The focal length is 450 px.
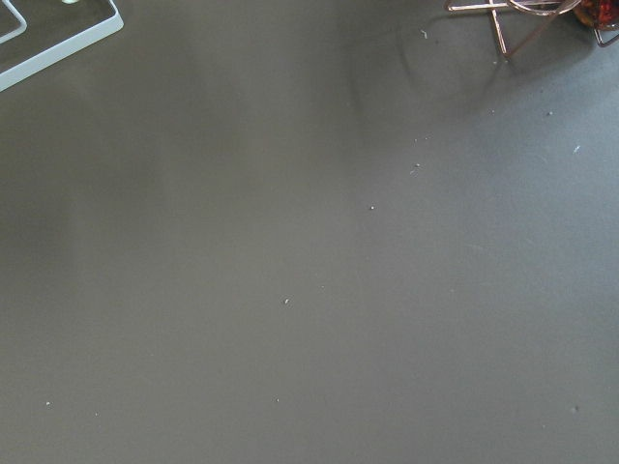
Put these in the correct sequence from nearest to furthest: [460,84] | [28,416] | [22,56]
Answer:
[28,416] < [22,56] < [460,84]

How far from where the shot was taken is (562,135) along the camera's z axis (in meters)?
0.357

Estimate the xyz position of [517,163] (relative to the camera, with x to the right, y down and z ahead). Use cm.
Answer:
(16.2, -5.4, 34.9)

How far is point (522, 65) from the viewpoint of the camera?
14.22 inches

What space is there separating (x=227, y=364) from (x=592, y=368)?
0.878ft

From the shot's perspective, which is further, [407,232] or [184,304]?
[407,232]

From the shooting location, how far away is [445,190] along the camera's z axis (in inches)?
13.30

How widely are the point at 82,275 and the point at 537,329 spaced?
0.324 m

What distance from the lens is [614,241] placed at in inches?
13.77

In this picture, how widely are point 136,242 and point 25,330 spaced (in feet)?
0.290

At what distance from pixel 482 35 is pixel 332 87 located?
0.133 m

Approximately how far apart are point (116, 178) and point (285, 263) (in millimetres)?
131

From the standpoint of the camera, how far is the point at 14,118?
307 millimetres

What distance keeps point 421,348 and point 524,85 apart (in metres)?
0.224

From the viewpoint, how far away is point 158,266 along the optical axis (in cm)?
30.5

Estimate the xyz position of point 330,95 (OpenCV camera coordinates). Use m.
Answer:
(0.016, -0.104, 0.337)

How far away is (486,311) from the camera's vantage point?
0.329 metres

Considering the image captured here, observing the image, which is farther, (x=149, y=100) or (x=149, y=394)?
(x=149, y=100)

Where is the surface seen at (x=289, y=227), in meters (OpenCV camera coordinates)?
(-0.014, -0.004, 0.320)

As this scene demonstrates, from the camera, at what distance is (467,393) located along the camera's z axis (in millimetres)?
319

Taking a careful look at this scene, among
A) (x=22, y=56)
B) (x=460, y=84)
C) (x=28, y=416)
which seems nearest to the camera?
(x=28, y=416)

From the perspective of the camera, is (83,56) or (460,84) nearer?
(83,56)

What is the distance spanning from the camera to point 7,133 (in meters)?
0.305
